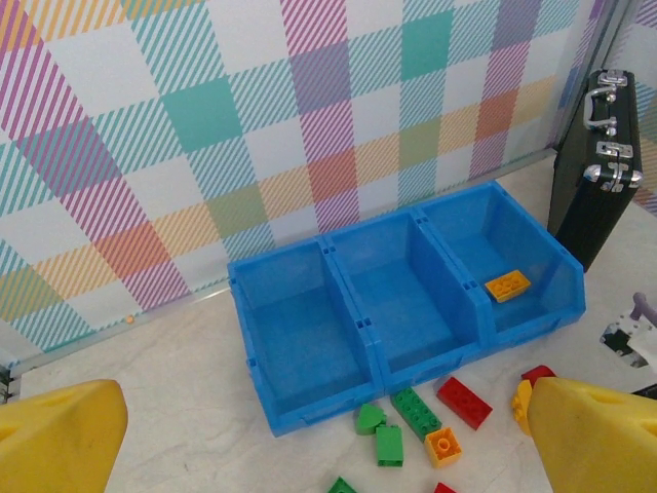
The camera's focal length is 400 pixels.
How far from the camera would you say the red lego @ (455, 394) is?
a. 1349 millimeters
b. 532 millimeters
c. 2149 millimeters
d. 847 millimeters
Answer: b
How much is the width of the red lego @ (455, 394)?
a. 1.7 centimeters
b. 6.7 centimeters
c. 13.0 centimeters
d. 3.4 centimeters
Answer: d
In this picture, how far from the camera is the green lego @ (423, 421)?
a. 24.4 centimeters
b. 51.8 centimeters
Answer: b
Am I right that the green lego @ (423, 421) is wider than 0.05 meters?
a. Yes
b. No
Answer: b
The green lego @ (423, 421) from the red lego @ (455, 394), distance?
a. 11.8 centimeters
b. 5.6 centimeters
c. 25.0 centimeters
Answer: b
